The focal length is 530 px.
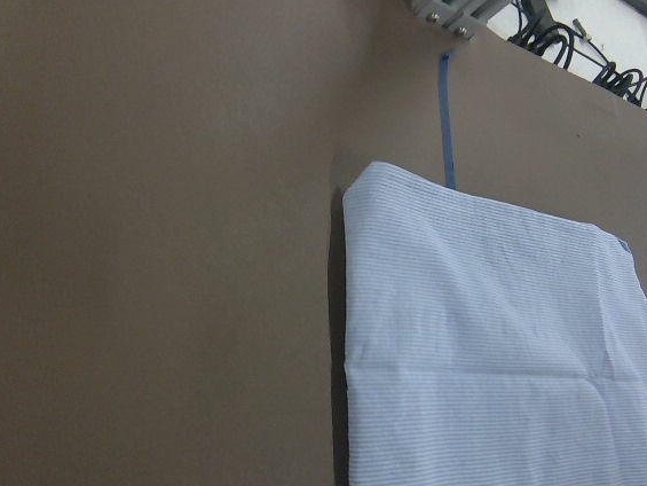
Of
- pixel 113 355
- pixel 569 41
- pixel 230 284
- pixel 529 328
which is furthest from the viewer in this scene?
pixel 569 41

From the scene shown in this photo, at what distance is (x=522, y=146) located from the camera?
1.561 ft

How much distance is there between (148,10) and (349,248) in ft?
0.61

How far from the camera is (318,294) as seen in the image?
0.32m

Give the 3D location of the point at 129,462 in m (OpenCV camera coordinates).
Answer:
(-0.088, 0.100, 0.243)

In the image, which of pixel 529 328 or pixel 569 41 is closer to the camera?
pixel 529 328

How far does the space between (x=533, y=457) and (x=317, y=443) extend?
0.17 metres

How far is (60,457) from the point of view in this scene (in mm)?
229

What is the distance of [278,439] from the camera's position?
0.28 m

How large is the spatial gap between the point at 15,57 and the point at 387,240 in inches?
9.26

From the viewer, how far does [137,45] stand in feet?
1.00

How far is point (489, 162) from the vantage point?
445 mm

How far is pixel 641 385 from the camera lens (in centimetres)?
46.2

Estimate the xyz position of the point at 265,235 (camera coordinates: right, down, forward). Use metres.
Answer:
(-0.034, -0.004, 0.314)

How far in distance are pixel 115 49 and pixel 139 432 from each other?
205 mm

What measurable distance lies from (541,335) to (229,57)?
30.4 centimetres

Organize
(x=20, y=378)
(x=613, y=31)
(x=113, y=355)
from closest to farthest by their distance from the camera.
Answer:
(x=20, y=378) → (x=113, y=355) → (x=613, y=31)

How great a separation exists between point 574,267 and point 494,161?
0.12 m

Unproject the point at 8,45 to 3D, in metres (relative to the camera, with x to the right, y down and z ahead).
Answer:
(-0.159, -0.100, 0.267)

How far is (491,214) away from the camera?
415 millimetres

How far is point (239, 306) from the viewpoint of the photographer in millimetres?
293

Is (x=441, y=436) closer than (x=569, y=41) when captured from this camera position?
Yes

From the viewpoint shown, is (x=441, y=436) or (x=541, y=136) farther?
(x=541, y=136)
